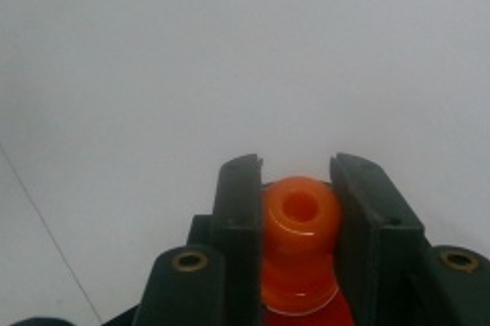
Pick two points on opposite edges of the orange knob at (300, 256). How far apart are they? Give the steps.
Actual size ≈ 3.1 cm
Endpoints: (299, 315), (302, 177)
Size in the image = √((302 - 299)² + (315 - 177)²) = 138 px
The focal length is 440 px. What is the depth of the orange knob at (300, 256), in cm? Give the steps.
Depth = focal length × actual size / size in the image = 440 × 3.1 / 138 = 9.9 cm
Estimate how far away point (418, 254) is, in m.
0.07
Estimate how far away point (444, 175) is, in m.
0.16
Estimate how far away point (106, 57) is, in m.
0.23
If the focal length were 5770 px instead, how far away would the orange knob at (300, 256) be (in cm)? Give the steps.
Depth = focal length × actual size / size in the image = 5770 × 3.1 / 138 = 129.6 cm
